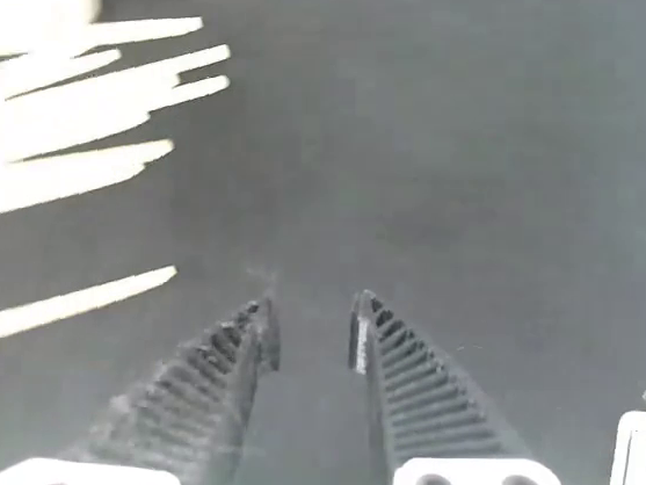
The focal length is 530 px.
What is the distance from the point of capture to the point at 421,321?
244 mm

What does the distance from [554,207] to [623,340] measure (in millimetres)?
75

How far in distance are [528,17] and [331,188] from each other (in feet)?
0.403

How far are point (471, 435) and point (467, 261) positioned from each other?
0.165 metres

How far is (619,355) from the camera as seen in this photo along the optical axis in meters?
0.261

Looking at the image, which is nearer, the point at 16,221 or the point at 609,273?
the point at 16,221

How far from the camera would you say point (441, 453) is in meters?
0.085

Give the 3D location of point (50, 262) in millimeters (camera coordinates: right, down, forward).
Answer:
(-111, 8, 213)

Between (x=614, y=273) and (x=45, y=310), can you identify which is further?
(x=614, y=273)

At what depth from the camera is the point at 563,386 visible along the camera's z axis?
257 mm

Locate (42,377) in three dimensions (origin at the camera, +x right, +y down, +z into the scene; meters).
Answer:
(-0.114, 0.055, 0.213)

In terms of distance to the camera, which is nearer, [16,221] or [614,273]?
[16,221]

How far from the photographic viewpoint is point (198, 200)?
224mm

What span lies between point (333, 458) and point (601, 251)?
0.160m

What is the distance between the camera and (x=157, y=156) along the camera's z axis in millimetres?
220

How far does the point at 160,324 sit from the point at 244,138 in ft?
0.284

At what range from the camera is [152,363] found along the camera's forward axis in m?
0.220

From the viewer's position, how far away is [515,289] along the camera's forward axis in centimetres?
25.1

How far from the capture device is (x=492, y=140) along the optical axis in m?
0.246

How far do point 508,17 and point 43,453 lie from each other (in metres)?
0.277

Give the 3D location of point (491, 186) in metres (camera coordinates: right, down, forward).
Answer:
(0.078, -0.026, 0.246)
